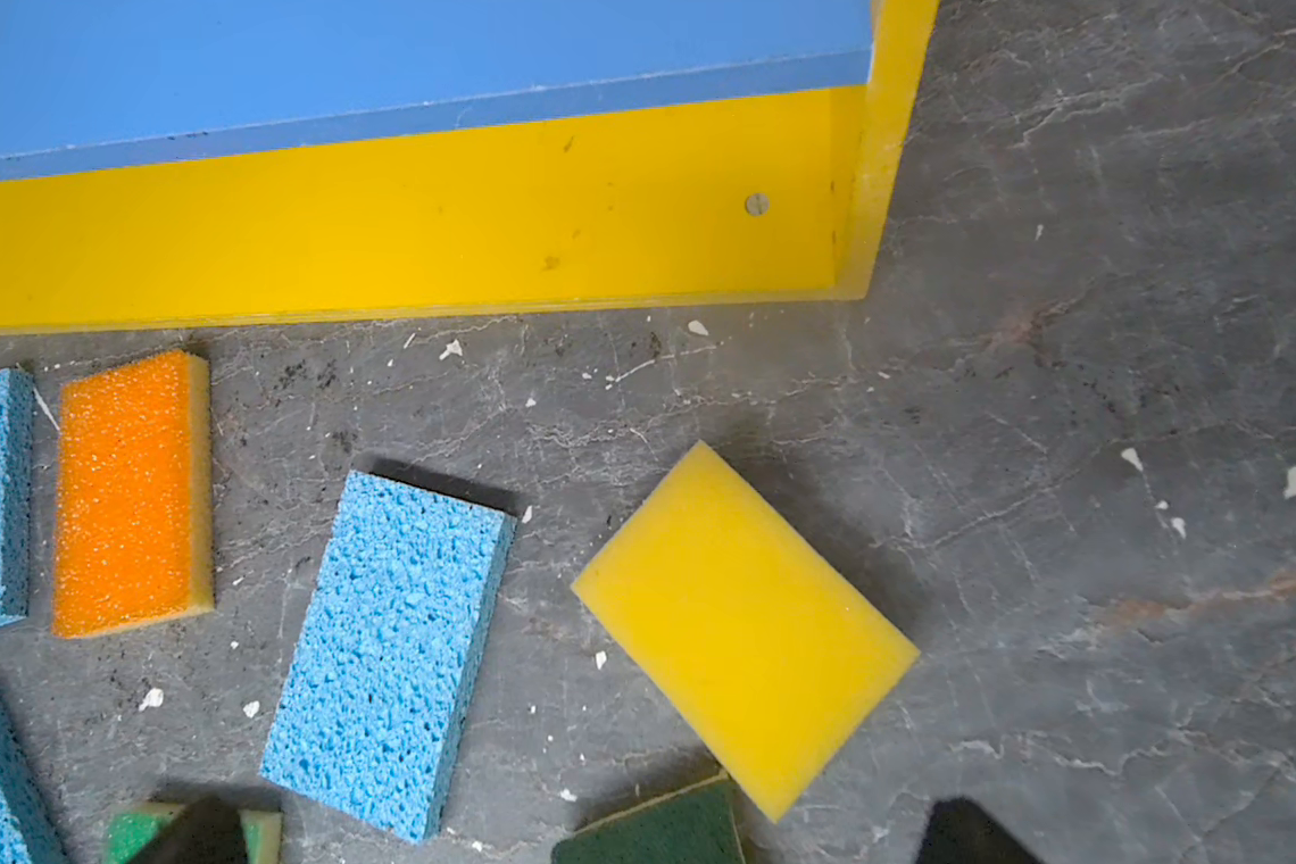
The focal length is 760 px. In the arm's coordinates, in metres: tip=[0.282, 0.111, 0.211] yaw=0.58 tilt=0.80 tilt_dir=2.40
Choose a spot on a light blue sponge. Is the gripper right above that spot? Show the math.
Light blue sponge: at (372, 708)
Where the gripper would land: (707, 716)
Error right in the image ~ -0.132 m
Error up in the image ~ -0.001 m
Image right, in the arm's axes = (cos(yaw), sin(yaw)) = (cos(0.58), sin(0.58)) = (0.836, 0.548)
Image up, in the arm's axes = (-sin(yaw), cos(yaw)) = (-0.548, 0.836)
Move = error right * image right + error up * image up = -0.132 * (0.836, 0.548) + (-0.001) * (-0.548, 0.836) = (-0.110, -0.073) m
Target = tip + move = (0.282, 0.111) + (-0.110, -0.073) = (0.172, 0.038) m
Length of the move = sqrt((-0.110)**2 + (-0.073)**2) = 0.132 m
Lined up (within 0.02 m)? 0.132 >= 0.02, so no
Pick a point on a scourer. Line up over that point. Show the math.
Scourer: at (773, 656)
Where the gripper would land: (707, 716)
Error right in the image ~ 0.024 m
Error up in the image ~ 0.018 m
Image right, in the arm's axes = (cos(yaw), sin(yaw)) = (cos(0.58), sin(0.58)) = (0.836, 0.548)
Image up, in the arm's axes = (-sin(yaw), cos(yaw)) = (-0.548, 0.836)
Move = error right * image right + error up * image up = 0.024 * (0.836, 0.548) + 0.018 * (-0.548, 0.836) = (0.010, 0.028) m
Target = tip + move = (0.282, 0.111) + (0.010, 0.028) = (0.292, 0.139) m
Length of the move = sqrt(0.010**2 + 0.028**2) = 0.030 m
Lined up before moving (within 0.02 m)? 0.030 >= 0.02, so no
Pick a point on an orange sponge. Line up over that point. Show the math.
Orange sponge: at (136, 409)
Where the gripper would land: (707, 716)
Error right in the image ~ -0.261 m
Error up in the image ~ 0.122 m
Image right, in the arm's axes = (cos(yaw), sin(yaw)) = (cos(0.58), sin(0.58)) = (0.836, 0.548)
Image up, in the arm's axes = (-sin(yaw), cos(yaw)) = (-0.548, 0.836)
Move = error right * image right + error up * image up = -0.261 * (0.836, 0.548) + 0.122 * (-0.548, 0.836) = (-0.285, -0.041) m
Target = tip + move = (0.282, 0.111) + (-0.285, -0.041) = (-0.003, 0.070) m
Length of the move = sqrt((-0.285)**2 + (-0.041)**2) = 0.288 m
Lined up before moving (within 0.02 m)? 0.288 >= 0.02, so no
